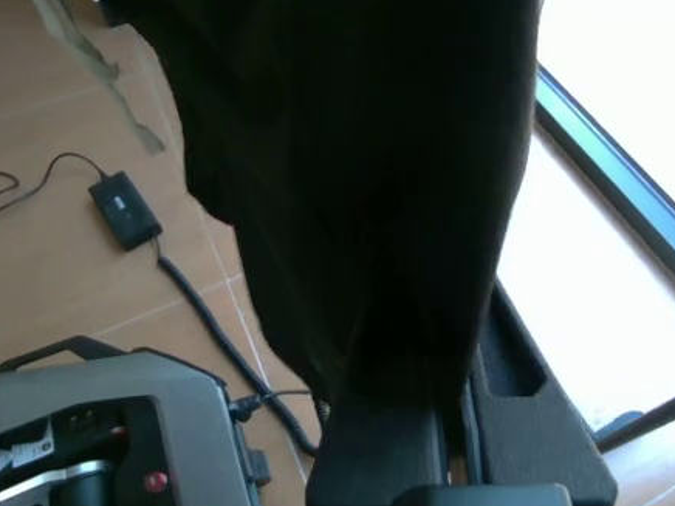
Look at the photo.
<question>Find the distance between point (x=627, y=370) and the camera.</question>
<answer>The camera is 0.93 m from point (x=627, y=370).</answer>
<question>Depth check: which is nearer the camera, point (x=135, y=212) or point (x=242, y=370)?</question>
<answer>Point (x=242, y=370) is the nearer one.</answer>
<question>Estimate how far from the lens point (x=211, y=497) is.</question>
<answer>Somewhere near 0.75 m.</answer>
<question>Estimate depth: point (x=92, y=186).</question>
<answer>I'd say 1.35 m.</answer>
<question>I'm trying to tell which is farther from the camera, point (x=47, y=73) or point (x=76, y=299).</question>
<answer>Point (x=47, y=73) is further away.</answer>
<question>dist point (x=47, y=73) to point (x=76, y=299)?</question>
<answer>About 0.83 m apart.</answer>
